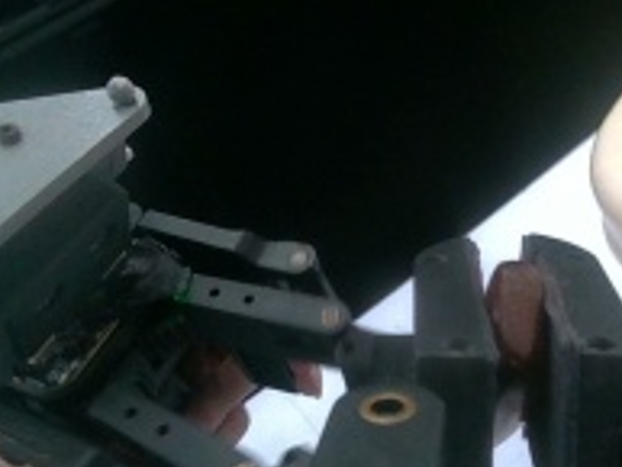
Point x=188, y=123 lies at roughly 1.13 m from the camera.
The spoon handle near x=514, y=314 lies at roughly 0.09 m from the camera.
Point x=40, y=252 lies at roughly 0.19 m from the camera.
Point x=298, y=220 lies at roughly 1.21 m from the camera.
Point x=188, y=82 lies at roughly 1.12 m from the camera.
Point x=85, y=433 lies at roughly 0.18 m from the camera.
